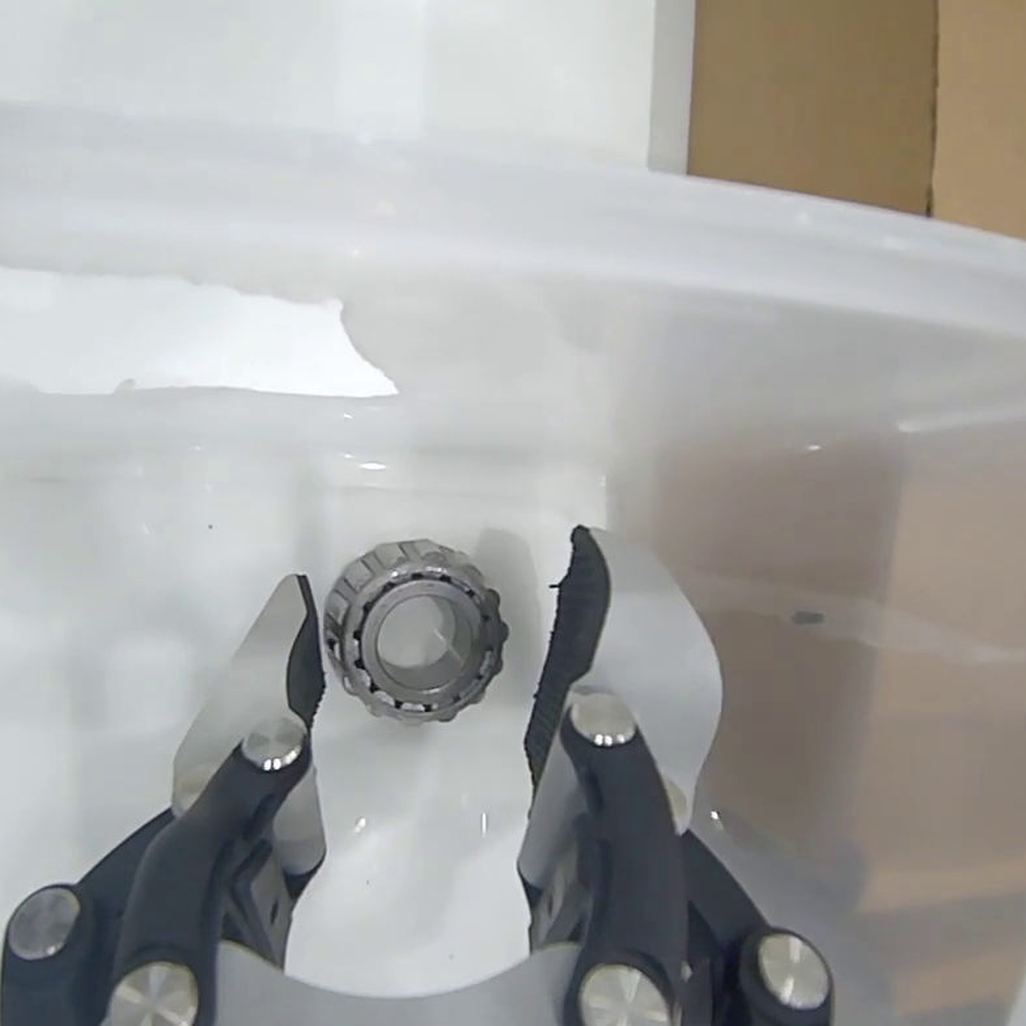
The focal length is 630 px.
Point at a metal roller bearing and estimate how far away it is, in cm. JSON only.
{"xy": [412, 619], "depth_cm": 13.4}
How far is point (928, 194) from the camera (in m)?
0.076
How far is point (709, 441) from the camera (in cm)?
11.0
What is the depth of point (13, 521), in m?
0.128
